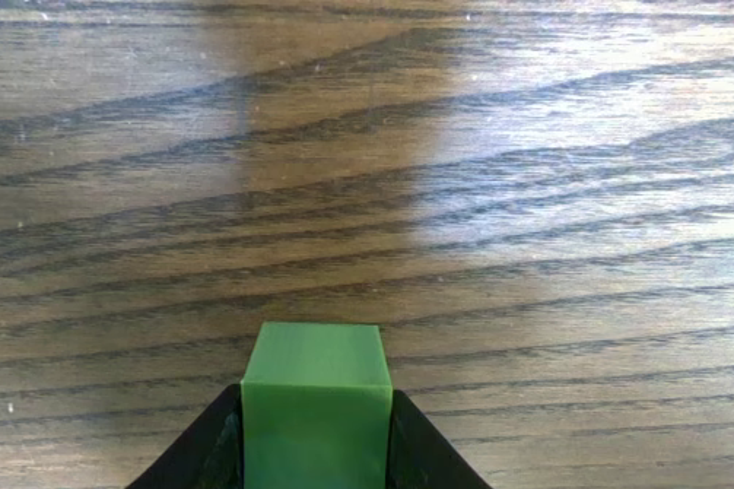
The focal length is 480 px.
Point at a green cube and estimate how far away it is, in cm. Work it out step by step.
Position in the image: (317, 389)
Opposite edges: (243, 411), (389, 416)
Apparent span = √((389 - 243)² + (416 - 411)²) = 146 px
Actual span ≈ 2.5 cm
Distance = focal length · actual span / apparent span = 480 · 2.5 / 146 = 8.2 cm
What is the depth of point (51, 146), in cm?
9.7
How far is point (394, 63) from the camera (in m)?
0.09
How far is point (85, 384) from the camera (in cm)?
11.3
